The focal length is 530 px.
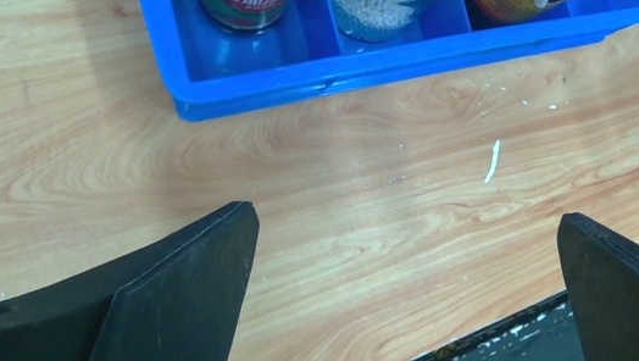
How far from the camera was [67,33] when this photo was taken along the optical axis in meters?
0.312

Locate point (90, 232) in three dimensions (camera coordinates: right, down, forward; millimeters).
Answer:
(-122, 28, 310)

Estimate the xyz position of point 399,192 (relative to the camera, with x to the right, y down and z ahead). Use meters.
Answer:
(0.055, 0.008, 0.354)

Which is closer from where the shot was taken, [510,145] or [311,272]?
[311,272]

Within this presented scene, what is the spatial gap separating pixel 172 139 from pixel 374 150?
0.125 m

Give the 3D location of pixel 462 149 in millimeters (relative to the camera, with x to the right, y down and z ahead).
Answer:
(103, -22, 366)

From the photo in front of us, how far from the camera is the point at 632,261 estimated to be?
3.62 inches

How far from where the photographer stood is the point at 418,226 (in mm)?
355

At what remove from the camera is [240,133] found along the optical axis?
0.331 m

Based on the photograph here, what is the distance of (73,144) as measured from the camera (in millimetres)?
310

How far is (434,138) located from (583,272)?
0.820 ft

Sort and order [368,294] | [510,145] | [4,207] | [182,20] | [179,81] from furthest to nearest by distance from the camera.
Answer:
[510,145], [368,294], [182,20], [4,207], [179,81]

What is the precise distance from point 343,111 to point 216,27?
93 millimetres

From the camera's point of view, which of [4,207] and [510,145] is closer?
[4,207]

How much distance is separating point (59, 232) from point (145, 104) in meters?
0.082

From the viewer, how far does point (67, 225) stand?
0.308m

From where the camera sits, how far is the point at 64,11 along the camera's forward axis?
1.023 feet

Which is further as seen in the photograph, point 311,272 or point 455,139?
point 455,139

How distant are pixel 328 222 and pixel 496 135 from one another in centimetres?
14.1

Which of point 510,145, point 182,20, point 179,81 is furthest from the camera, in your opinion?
point 510,145

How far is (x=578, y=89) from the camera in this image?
39.4 centimetres

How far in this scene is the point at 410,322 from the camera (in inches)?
13.79

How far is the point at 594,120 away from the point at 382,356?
0.249 metres
